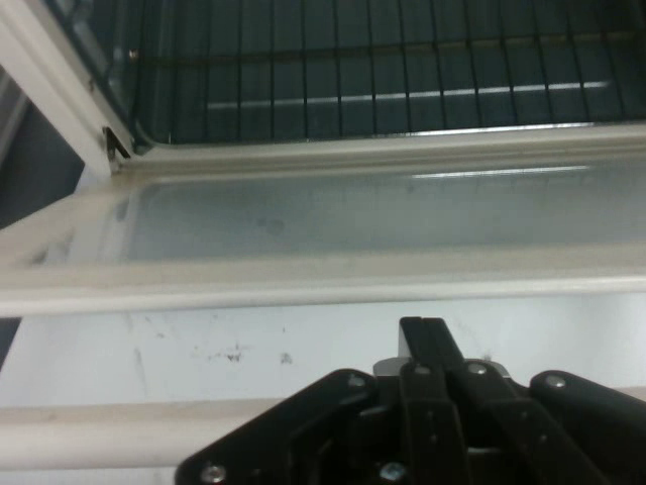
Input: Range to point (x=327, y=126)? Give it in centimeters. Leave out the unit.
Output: 44.6
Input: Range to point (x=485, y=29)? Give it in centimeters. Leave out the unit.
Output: 46.6
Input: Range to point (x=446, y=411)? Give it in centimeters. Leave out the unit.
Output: 11.3
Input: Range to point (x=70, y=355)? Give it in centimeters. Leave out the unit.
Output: 40.6
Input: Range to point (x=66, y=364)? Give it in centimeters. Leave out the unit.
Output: 40.4
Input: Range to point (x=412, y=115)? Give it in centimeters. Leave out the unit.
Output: 44.5
